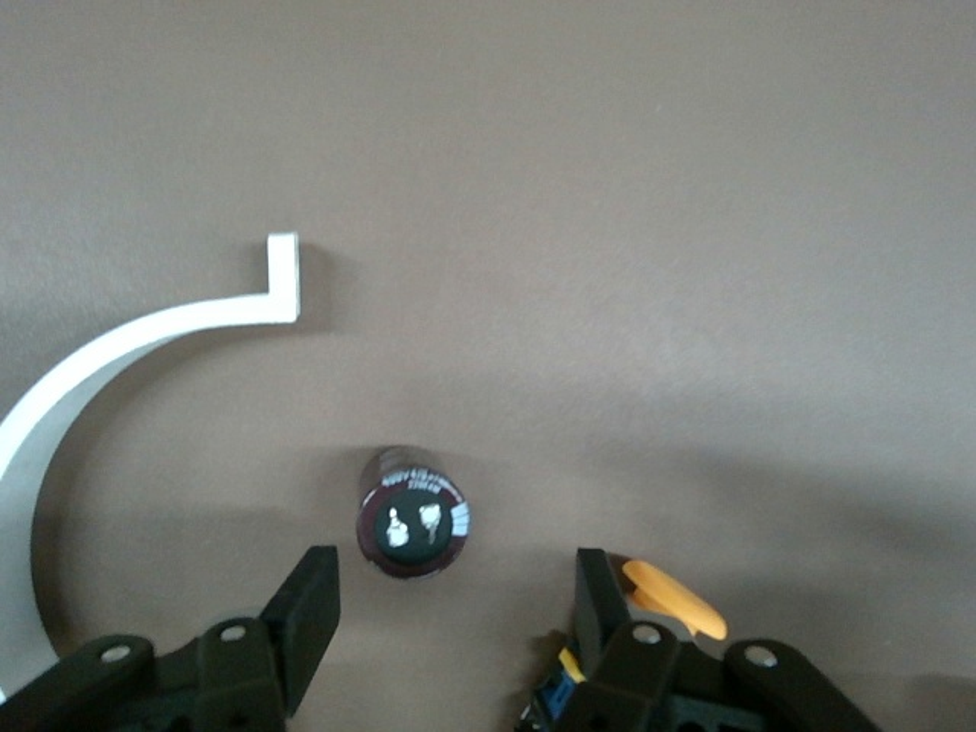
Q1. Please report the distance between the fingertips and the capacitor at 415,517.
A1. 30 mm

